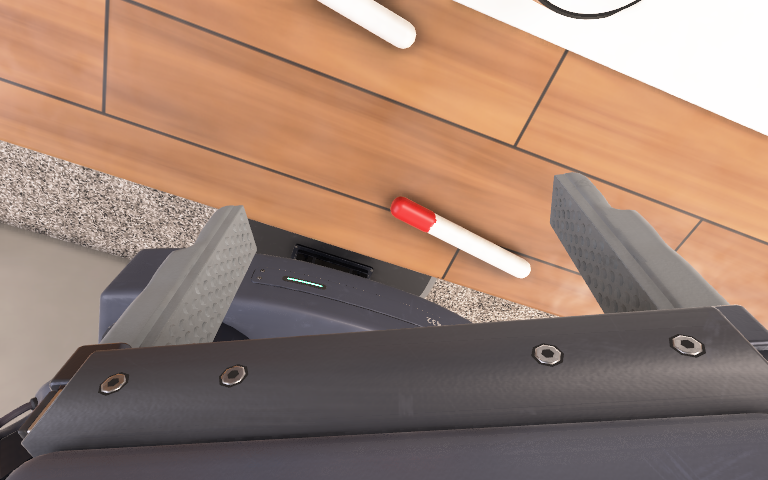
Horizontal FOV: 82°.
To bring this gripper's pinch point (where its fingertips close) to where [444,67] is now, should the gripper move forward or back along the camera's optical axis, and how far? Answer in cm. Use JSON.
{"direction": "forward", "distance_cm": 13.1}

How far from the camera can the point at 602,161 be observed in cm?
32.7

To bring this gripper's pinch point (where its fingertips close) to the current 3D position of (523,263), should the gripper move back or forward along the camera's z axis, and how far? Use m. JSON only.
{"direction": "forward", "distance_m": 0.197}

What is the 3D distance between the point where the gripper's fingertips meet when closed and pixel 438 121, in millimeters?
171

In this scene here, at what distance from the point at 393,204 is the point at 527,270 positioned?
124 millimetres

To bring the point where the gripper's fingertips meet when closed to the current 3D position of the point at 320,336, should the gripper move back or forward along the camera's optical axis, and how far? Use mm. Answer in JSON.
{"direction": "back", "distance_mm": 85}

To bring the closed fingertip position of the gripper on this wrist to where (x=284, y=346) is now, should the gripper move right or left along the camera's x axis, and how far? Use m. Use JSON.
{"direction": "left", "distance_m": 0.022}

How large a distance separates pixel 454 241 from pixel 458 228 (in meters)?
0.011

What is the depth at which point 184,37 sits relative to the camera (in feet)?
0.946

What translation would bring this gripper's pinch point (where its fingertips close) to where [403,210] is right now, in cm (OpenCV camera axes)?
(1.0, -1.2, 16.9)

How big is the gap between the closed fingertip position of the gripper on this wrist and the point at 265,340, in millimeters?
92

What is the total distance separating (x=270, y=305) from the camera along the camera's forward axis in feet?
1.315

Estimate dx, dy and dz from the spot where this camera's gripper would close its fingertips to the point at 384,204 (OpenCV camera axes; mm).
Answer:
(-4, -18, 185)

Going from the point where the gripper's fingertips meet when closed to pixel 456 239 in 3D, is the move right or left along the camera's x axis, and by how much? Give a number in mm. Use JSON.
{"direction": "right", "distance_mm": 51}

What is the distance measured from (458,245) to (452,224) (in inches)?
0.69

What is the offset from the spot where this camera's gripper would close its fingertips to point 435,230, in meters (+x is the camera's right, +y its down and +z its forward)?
(0.035, 0.002, 0.178)

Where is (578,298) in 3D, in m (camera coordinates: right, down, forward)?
(0.172, 0.052, 0.393)

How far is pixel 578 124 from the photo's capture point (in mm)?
313

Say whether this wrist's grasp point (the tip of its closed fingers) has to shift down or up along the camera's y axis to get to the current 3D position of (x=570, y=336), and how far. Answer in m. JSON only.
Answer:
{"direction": "down", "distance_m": 0.025}

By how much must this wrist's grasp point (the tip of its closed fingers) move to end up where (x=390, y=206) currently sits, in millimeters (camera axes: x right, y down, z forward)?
(0, -17, 186)
